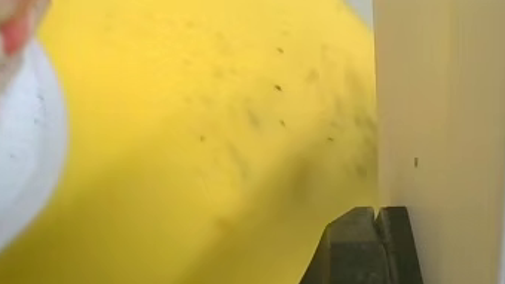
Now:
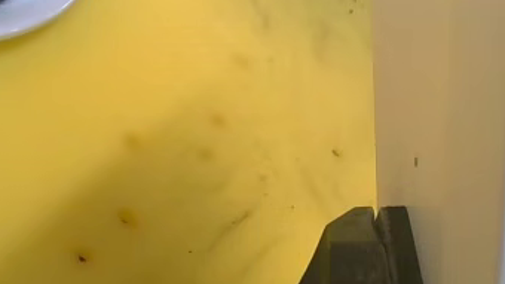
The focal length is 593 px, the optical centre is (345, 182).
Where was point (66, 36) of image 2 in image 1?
[33, 240]
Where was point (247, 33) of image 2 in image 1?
[226, 189]
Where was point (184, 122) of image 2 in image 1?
out of view
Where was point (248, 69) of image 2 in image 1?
[228, 232]
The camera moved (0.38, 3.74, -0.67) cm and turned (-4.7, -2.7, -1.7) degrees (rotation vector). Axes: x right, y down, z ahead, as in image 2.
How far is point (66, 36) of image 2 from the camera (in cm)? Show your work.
Match in image 1: (33, 240)
Lens distortion: small
Corrected for the turn = (33, 240) rotated by (4.7, 2.7, 1.7) degrees = (68, 182)
Parallax in y = 182 - 36 = 146 px
Pixels from centre = 182 - 182 = 0 px
Depth = (focal length · move down - pixels from centre · move ahead) / parallax = (593 · 3.74 - 0 · (-0.67)) / 146 = (2217.82 - 0) / 146 = 2217.82 / 146 = 15.2 cm
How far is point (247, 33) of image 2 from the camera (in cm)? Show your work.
Match in image 1: (226, 189)
Lens distortion: small
Corrected for the turn = (226, 189) rotated by (4.7, 2.7, 1.7) degrees = (255, 137)
Parallax in y = 137 - 33 = 104 px
Pixels from centre = 137 - 182 = -45 px
Depth = (focal length · move down - pixels from centre · move ahead) / parallax = (593 · 3.74 - (-45) · (-0.67)) / 104 = (2217.82 - 30.15) / 104 = 2187.67 / 104 = 21.0 cm
